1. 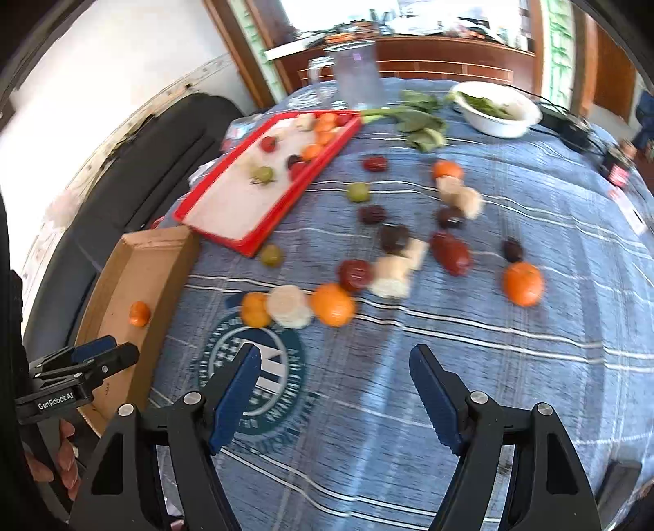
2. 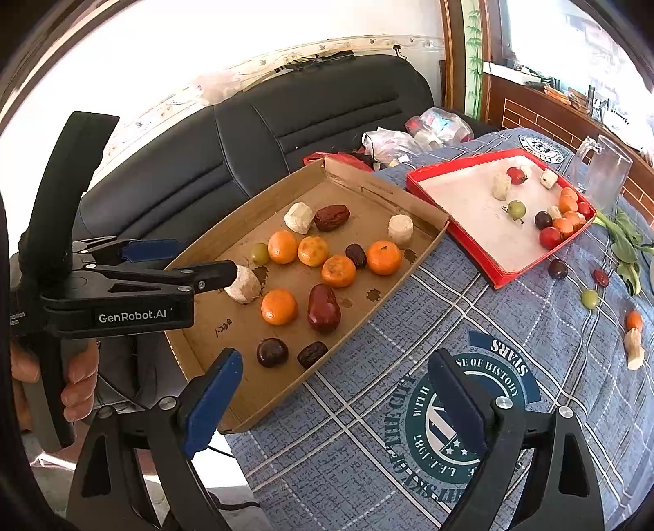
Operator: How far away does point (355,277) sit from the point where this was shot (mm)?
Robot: 264 millimetres
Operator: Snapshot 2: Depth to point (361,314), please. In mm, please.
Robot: 241 millimetres
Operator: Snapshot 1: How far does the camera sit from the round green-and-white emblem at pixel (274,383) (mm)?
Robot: 199 millimetres
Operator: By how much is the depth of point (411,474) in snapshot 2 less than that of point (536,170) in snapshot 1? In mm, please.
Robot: 77 millimetres
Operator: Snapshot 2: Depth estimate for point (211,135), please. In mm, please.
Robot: 711 millimetres
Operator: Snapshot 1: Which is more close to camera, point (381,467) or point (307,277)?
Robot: Point (381,467)
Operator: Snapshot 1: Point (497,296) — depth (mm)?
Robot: 184 millimetres
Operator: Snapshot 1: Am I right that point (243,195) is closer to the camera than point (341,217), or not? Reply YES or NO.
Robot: NO
